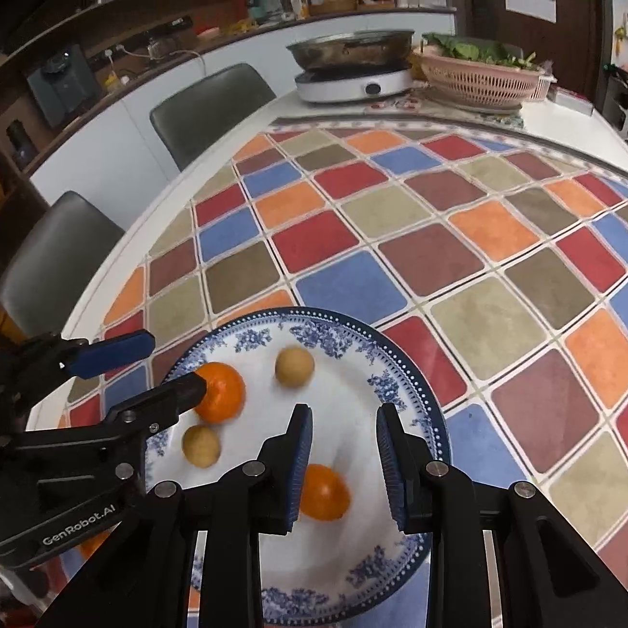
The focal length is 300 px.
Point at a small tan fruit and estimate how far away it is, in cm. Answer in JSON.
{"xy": [295, 365], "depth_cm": 18.1}
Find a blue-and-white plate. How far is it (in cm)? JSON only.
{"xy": [324, 572], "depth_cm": 13.1}
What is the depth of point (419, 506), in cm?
6.3
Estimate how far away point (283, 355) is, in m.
0.184
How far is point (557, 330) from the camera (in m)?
0.182
